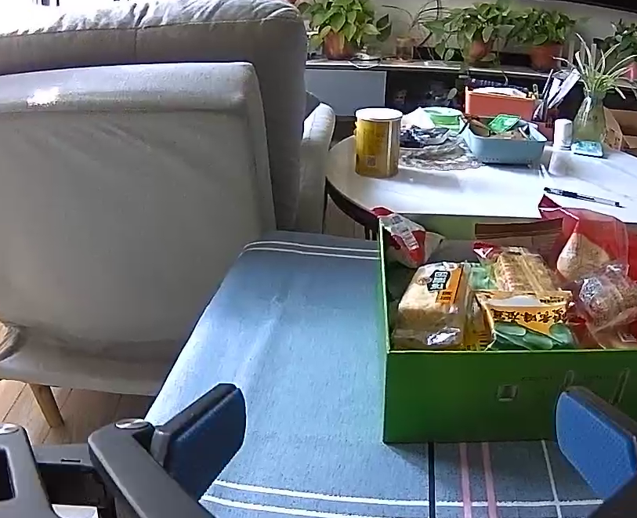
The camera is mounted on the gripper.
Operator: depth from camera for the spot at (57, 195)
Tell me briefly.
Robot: The camera is separated from the spot at (57, 195) by 652 mm.
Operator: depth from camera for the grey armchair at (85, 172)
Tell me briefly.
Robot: The camera is separated from the grey armchair at (85, 172) by 622 mm.
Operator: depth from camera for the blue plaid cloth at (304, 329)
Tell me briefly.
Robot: The camera is separated from the blue plaid cloth at (304, 329) by 463 mm.
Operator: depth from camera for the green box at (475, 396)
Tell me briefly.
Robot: The camera is separated from the green box at (475, 396) by 327 mm.
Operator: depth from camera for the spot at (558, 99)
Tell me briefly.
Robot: The camera is separated from the spot at (558, 99) by 1334 mm.
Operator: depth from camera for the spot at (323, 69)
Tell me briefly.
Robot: The camera is separated from the spot at (323, 69) by 2420 mm.
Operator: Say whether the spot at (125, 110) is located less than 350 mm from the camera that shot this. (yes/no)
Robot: No
